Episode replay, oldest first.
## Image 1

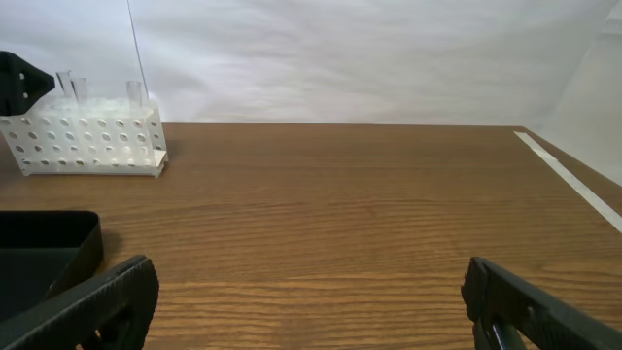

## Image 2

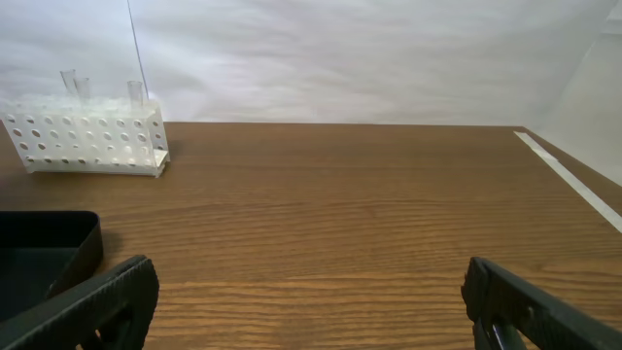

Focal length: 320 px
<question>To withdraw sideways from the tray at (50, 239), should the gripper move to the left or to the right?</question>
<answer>Right.</answer>
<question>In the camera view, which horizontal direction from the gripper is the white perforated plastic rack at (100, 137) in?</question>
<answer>Left.</answer>
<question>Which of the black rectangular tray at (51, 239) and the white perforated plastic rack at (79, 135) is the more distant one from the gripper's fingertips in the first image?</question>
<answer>The white perforated plastic rack.</answer>
